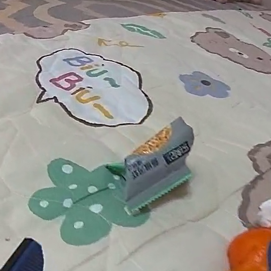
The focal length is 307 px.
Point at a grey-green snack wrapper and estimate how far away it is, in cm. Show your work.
Position in the image: (157, 167)
Edge pixels: (122, 195), (193, 140)
Size in pixels = sqrt((193 - 122)^2 + (195 - 140)^2) = 90 px
Actual size: about 7.2 cm
Depth = focal length * actual size / size in pixels = 307 * 7.2 / 90 = 24.6 cm
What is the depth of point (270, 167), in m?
0.319
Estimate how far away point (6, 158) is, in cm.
24.5
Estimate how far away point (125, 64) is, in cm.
44.4
